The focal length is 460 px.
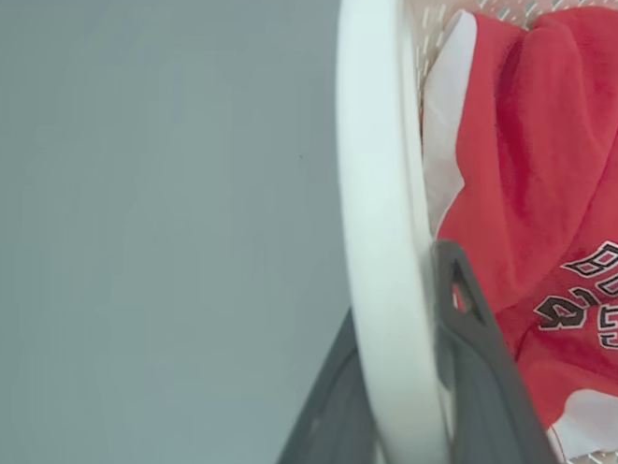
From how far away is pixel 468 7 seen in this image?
0.134 meters

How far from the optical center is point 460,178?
0.125 meters

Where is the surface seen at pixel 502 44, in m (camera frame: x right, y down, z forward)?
(0.060, -0.060, 0.134)

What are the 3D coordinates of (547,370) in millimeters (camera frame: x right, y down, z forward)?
(90, 54, 159)

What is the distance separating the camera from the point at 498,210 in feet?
0.415

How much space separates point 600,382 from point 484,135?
0.109 metres

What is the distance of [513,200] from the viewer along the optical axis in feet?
0.448

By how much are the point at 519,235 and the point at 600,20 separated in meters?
0.081

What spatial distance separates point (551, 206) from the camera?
0.427 ft

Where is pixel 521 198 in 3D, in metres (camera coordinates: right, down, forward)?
(0.067, -0.011, 0.135)

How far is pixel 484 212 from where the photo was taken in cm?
12.6

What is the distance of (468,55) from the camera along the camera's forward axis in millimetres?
123

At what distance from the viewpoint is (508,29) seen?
135 mm

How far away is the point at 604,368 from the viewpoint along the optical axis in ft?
0.505
